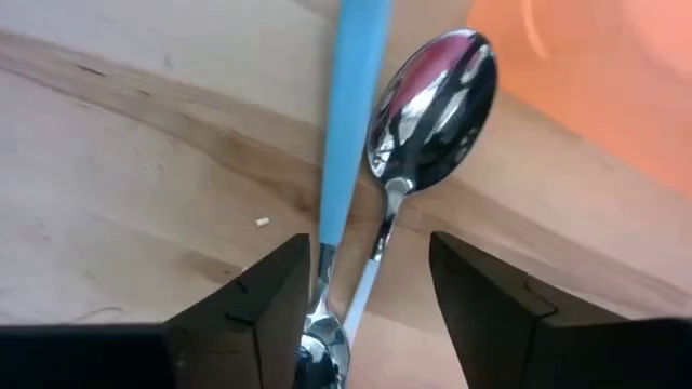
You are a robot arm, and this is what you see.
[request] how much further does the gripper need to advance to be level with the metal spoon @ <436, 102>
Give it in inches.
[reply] Estimated 0.3 inches.
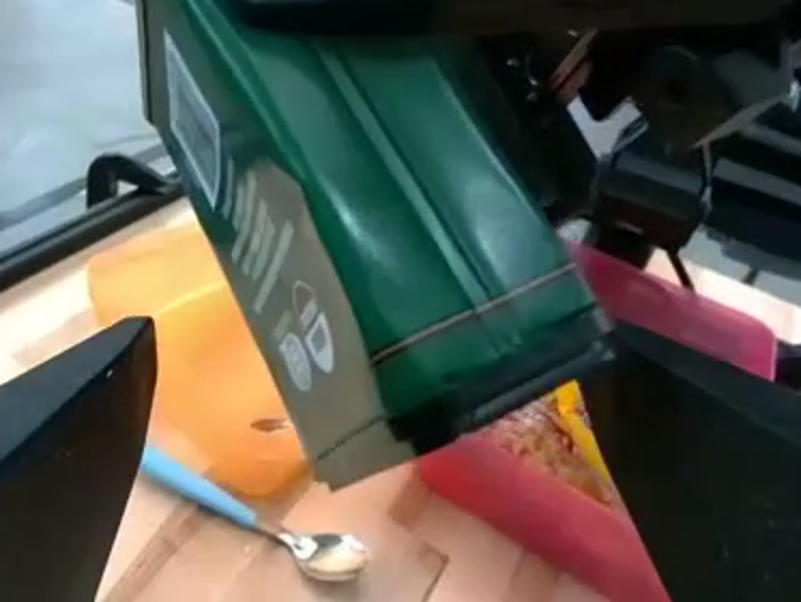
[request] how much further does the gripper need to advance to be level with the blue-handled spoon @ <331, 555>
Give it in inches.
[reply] Estimated 7.6 inches.
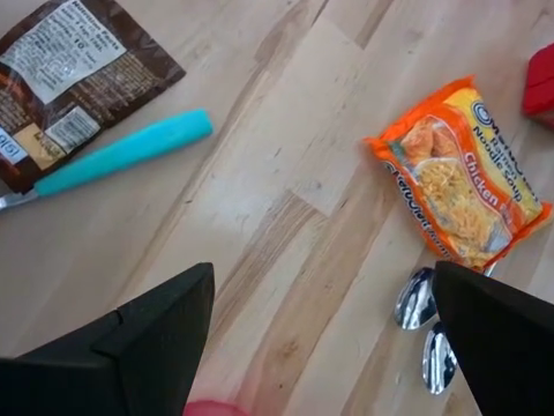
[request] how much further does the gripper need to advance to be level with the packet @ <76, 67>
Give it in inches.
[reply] Estimated 5.4 inches.
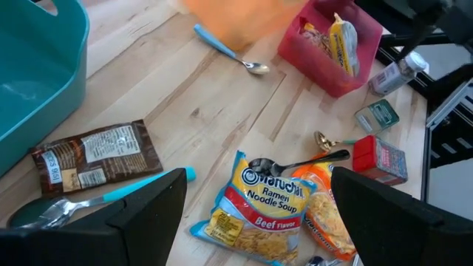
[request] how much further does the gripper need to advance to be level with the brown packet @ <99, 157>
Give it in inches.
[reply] Estimated 6.0 inches.
